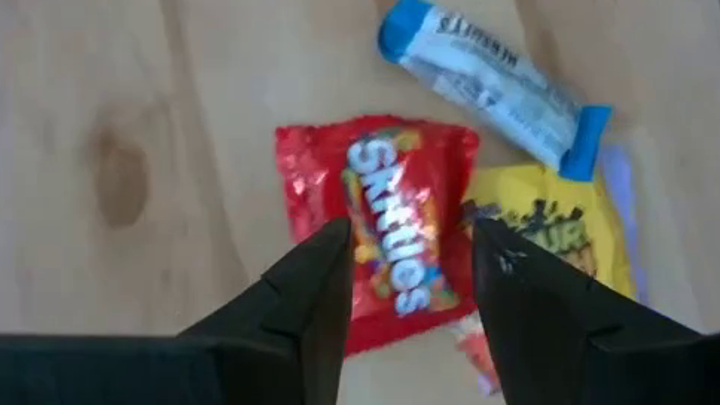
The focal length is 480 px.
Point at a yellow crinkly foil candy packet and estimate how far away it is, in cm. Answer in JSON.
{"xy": [557, 209], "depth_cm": 17.4}
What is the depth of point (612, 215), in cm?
17.8
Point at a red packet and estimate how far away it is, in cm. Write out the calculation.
Position in the image: (375, 168)
Opposite edges: (373, 117), (402, 338)
Size in pixels = √((402 − 373)² + (338 − 117)²) = 223 px
Physical size ≈ 7.7 cm
Depth = focal length × physical size ÷ size in pixels = 480 × 7.7 ÷ 223 = 16.6 cm
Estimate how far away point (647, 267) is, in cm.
18.6
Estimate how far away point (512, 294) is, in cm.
8.0
